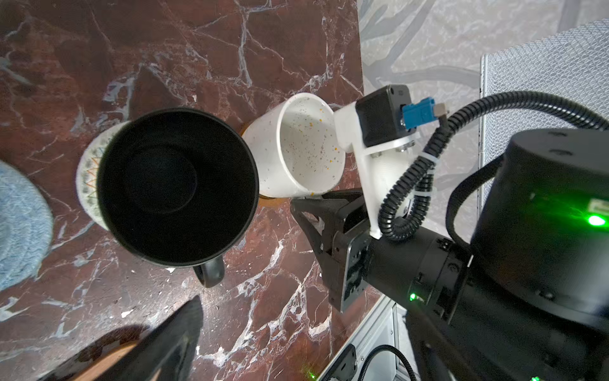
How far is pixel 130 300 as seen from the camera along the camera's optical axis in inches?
7.83

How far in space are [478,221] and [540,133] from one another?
0.149 feet

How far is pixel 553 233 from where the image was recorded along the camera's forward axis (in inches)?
3.16

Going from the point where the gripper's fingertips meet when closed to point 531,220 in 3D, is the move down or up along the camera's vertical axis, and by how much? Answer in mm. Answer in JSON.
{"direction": "up", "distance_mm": 40}

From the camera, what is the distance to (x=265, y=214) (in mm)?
296

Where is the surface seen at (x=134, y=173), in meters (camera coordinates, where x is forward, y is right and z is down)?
(0.183, -0.144, -0.013)

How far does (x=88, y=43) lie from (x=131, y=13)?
0.044 meters

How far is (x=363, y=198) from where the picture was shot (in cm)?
18.3

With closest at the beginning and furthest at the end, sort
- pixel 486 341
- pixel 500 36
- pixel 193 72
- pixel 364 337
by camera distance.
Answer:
pixel 486 341 → pixel 193 72 → pixel 500 36 → pixel 364 337

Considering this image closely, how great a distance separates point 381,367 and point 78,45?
0.781m

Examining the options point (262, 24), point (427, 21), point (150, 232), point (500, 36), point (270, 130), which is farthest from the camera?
point (427, 21)

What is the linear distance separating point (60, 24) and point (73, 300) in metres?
0.200

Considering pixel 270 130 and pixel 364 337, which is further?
pixel 364 337

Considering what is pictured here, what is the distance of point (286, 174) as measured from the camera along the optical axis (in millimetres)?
183

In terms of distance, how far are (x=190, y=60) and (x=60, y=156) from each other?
135 millimetres

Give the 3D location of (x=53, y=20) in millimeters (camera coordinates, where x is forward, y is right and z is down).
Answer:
(157, -184, -116)

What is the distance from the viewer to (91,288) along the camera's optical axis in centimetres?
18.0

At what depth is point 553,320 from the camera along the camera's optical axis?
0.337 feet

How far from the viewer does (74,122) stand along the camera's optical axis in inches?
6.59

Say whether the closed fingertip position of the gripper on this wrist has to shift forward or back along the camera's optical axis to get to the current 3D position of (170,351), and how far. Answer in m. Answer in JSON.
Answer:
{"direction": "back", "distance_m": 0.021}

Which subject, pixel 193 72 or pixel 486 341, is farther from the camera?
pixel 193 72

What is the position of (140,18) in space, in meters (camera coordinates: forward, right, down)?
(0.191, -0.146, -0.143)

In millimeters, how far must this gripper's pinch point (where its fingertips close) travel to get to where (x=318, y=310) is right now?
332

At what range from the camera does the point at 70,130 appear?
0.546ft

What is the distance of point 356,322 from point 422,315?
46.8 centimetres

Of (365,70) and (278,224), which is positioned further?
(365,70)

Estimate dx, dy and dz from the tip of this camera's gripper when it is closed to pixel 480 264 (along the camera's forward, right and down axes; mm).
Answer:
(16, 92, -15)
